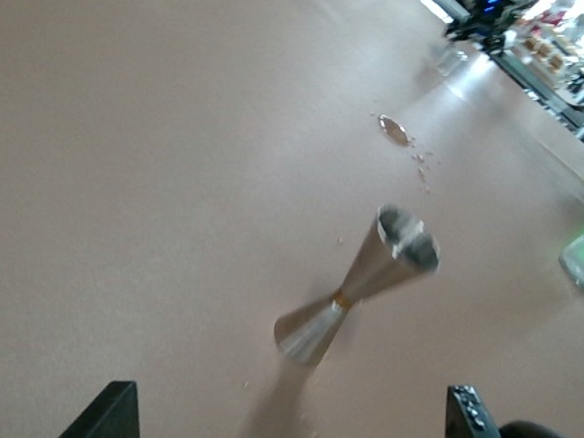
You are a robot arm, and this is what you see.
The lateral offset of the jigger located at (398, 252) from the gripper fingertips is 5.0 cm to the right.
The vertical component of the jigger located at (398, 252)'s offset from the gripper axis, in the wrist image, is 3.0 cm up.
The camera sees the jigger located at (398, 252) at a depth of 28.8 cm.
